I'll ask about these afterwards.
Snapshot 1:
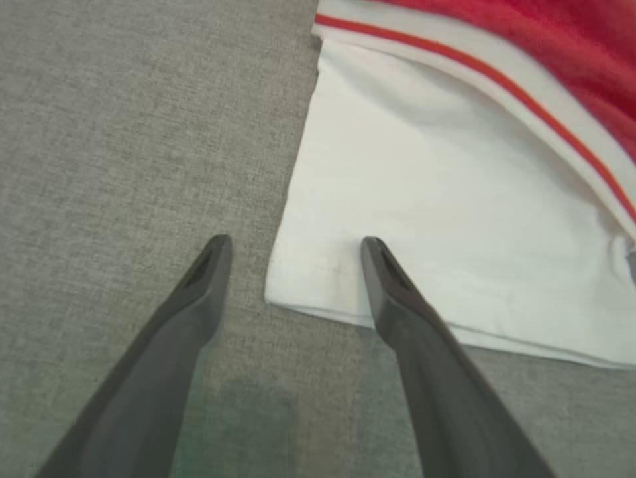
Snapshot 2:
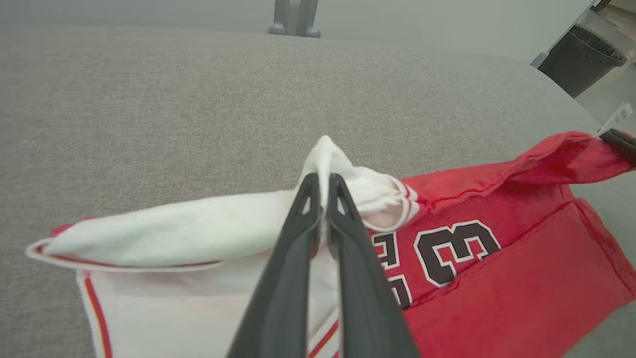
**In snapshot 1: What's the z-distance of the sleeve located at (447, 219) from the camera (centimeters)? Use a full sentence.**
In camera coordinates, the sleeve located at (447, 219) has a depth of 12.1 centimeters.

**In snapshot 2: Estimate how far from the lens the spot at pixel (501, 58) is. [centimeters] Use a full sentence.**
The estimated depth of the spot at pixel (501, 58) from the camera is 48.5 centimeters.

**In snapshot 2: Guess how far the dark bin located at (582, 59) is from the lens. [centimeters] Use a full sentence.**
Seen from the camera, the dark bin located at (582, 59) lies at a depth of 90.3 centimeters.

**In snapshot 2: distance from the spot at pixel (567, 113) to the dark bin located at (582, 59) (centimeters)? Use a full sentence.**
A straight line from the spot at pixel (567, 113) to the dark bin located at (582, 59) would be 85.0 centimeters long.

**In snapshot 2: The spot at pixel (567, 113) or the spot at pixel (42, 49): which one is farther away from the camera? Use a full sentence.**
In terms of distance to the camera, between the spot at pixel (567, 113) and the spot at pixel (42, 49) the larger belongs to the spot at pixel (567, 113).

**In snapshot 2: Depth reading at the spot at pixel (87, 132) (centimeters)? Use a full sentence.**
The spot at pixel (87, 132) appears at a camera distance of 18.9 centimeters.

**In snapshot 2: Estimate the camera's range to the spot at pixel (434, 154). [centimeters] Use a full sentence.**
Looking through the camera, the spot at pixel (434, 154) is about 25.8 centimeters away.

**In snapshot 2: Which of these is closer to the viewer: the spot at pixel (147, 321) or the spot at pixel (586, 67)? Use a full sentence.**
When the spot at pixel (147, 321) and the spot at pixel (586, 67) are compared by distance to the camera, the closer is the spot at pixel (147, 321).

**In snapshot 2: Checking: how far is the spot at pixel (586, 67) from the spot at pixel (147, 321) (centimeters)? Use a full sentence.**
The 3D distance between the spot at pixel (586, 67) and the spot at pixel (147, 321) comes to 144.5 centimeters.

